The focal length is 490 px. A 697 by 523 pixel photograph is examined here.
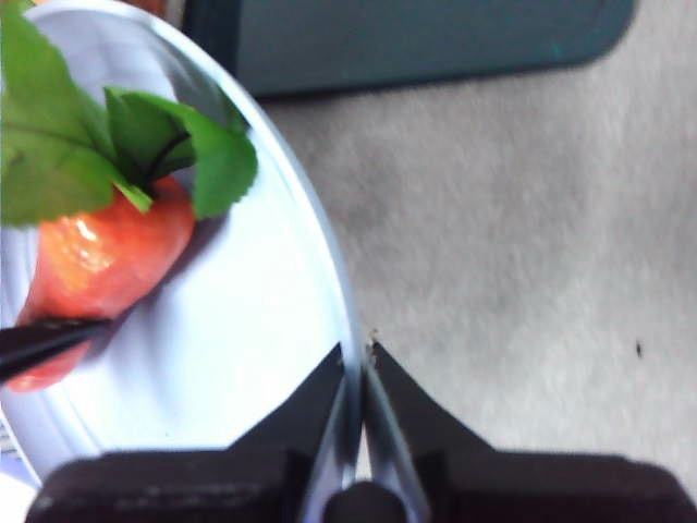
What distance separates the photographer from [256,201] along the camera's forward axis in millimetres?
153

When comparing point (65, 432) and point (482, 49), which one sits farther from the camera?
point (482, 49)

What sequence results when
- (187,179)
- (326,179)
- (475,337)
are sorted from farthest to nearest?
(326,179) > (475,337) > (187,179)

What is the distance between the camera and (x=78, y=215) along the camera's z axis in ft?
0.48

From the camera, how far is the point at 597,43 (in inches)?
8.48

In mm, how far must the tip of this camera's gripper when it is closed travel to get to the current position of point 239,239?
66

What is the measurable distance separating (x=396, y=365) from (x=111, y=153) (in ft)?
0.34

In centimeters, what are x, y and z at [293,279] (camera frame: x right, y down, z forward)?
(-2.0, 0.6, 15.0)

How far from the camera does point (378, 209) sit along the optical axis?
258 mm

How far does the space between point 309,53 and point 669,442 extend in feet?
0.85

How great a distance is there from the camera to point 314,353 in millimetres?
148

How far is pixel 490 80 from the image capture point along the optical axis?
0.787ft

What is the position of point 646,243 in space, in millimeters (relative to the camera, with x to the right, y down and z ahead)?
(120, -7, 205)

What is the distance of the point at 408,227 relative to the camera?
250 millimetres

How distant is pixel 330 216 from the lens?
0.27 meters

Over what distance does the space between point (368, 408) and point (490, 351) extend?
0.414 feet

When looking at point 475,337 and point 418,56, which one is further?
point 418,56

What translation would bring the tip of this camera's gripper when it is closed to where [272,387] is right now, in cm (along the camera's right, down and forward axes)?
(-2.9, 1.2, 3.8)

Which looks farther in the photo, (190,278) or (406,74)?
(406,74)

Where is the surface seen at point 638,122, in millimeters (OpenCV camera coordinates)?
(120, -59, 210)

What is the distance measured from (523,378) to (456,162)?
10.6 centimetres

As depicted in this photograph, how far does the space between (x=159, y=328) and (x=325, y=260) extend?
10.5cm

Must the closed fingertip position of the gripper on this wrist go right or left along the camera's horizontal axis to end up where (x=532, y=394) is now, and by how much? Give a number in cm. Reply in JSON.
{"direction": "right", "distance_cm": 7.6}

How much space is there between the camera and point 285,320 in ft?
0.51

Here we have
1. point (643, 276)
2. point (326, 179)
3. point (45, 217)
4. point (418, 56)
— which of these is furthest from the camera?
point (326, 179)

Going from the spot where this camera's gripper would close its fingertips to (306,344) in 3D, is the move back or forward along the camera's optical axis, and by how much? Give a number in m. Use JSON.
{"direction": "forward", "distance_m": 0.027}
